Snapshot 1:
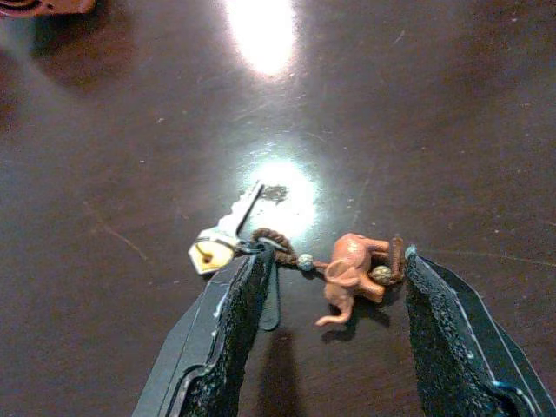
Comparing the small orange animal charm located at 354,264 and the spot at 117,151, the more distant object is the spot at 117,151.
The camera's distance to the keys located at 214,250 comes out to 15 cm.
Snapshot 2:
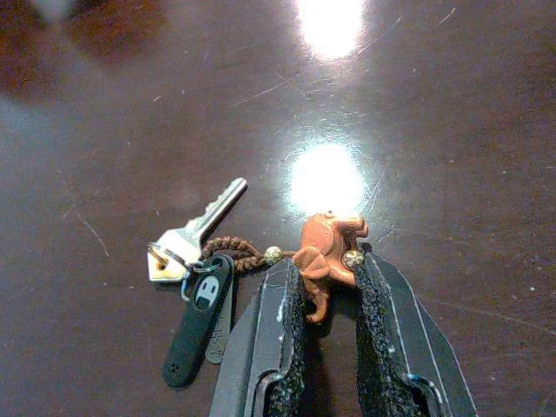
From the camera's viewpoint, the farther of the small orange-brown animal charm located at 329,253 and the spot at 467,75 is the spot at 467,75.
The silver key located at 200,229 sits 13 cm from the camera.
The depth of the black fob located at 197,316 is 11 cm.
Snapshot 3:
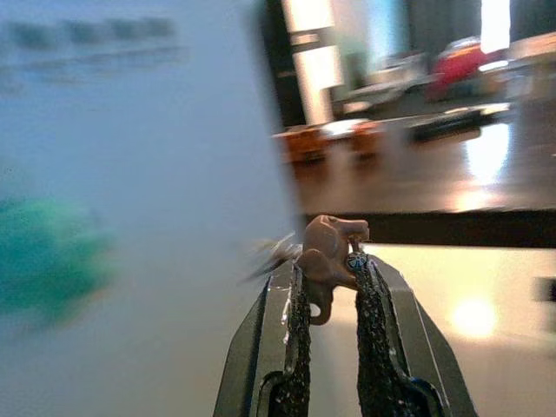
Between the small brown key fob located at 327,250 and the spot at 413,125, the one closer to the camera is the small brown key fob located at 327,250.
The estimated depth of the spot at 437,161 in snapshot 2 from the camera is 12 cm.
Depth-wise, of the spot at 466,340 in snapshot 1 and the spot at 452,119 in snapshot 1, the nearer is the spot at 466,340 in snapshot 1.
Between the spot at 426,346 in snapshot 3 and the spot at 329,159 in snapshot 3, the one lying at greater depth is the spot at 329,159 in snapshot 3.
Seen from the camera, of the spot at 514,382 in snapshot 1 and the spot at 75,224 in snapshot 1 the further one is the spot at 75,224 in snapshot 1.
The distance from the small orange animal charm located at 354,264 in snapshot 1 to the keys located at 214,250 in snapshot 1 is 6 cm.
